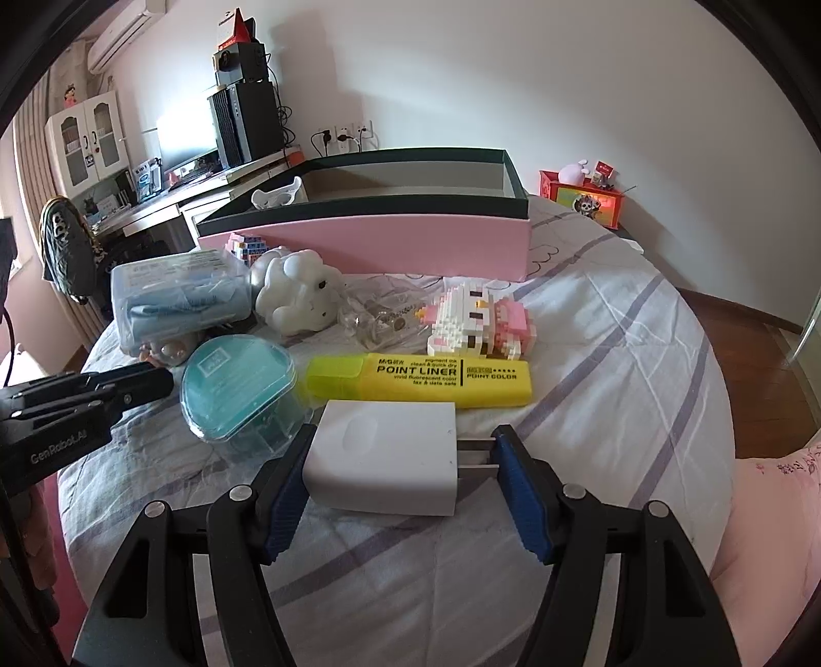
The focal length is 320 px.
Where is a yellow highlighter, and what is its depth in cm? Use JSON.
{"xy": [463, 380], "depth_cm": 13.1}
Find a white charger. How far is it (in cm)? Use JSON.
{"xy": [391, 457], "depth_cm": 9.4}
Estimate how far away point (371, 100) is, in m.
1.03
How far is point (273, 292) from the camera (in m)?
0.16
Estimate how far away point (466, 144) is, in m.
1.11
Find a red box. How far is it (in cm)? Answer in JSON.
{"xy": [594, 202], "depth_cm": 96.5}
